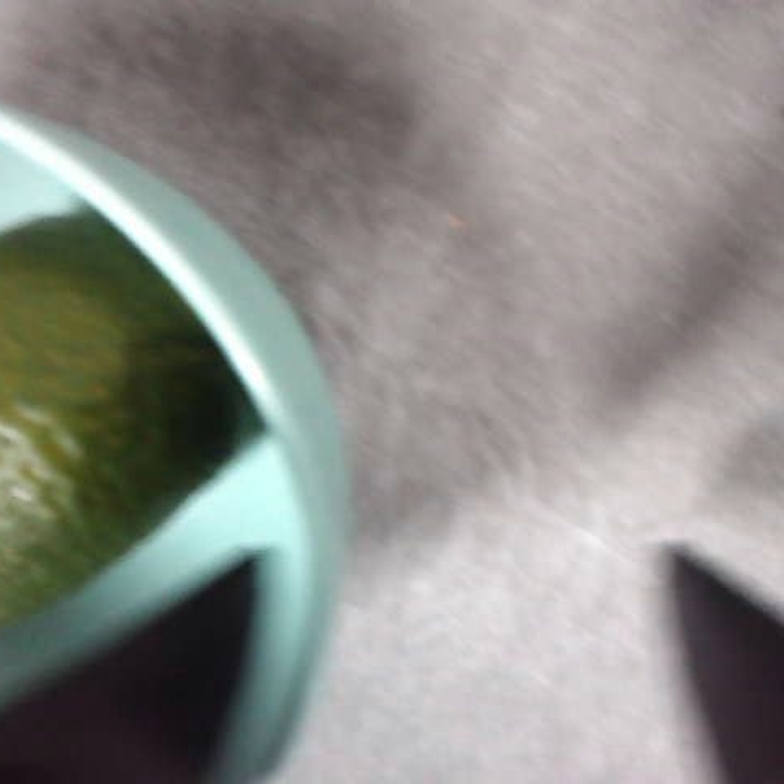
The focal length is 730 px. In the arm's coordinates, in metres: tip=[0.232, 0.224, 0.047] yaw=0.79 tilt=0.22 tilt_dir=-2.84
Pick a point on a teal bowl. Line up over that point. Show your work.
Teal bowl: at (8, 167)
Spot straight below the gripper: (489, 510)
Gap right in the picture ≈ -0.074 m
Gap up in the picture ≈ 0.063 m
Picture right, in the arm's axes = (cos(yaw), sin(yaw)) = (cos(0.79), sin(0.79)) = (0.704, 0.710)
Picture up, in the arm's axes = (-sin(yaw), cos(yaw)) = (-0.710, 0.704)
Move = gap right × picture right + gap up × picture up = -0.074 × (0.704, 0.710) + 0.063 × (-0.710, 0.704) = (-0.097, -0.008) m
Goal = tip + move = (0.232, 0.224) + (-0.097, -0.008) = (0.135, 0.216) m
Length of the move = √((-0.097)² + (-0.008)²) = 0.097 m
Lined up already (within 0.02 m)? 0.097 ≥ 0.02, so no
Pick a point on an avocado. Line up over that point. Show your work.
Avocado: at (87, 404)
Spot straight below the gripper: (489, 510)
Gap right in the picture ≈ -0.045 m
Gap up in the picture ≈ 0.034 m
Picture right, in the arm's axes = (cos(yaw), sin(yaw)) = (cos(0.79), sin(0.79)) = (0.704, 0.710)
Picture up, in the arm's axes = (-sin(yaw), cos(yaw)) = (-0.710, 0.704)
Move = gap right × picture right + gap up × picture up = -0.045 × (0.704, 0.710) + 0.034 × (-0.710, 0.704) = (-0.056, -0.008) m
Goal = tip + move = (0.232, 0.224) + (-0.056, -0.008) = (0.176, 0.216) m
Length of the move = √((-0.056)² + (-0.008)²) = 0.057 m
Lined up already (within 0.02 m)? 0.057 ≥ 0.02, so no
